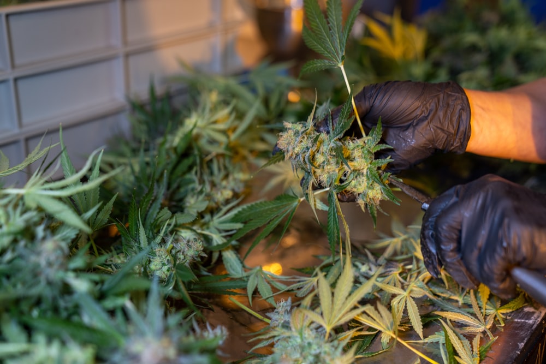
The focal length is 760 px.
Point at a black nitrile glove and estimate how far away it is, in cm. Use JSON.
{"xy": [413, 119], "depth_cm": 77.4}
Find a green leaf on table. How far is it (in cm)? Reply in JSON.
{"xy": [265, 217], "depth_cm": 71.4}
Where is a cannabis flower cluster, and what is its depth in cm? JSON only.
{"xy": [338, 161], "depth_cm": 67.7}
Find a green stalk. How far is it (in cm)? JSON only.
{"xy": [352, 100], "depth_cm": 69.8}
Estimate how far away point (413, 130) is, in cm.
77.5
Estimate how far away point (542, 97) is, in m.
0.880
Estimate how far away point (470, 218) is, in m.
0.649
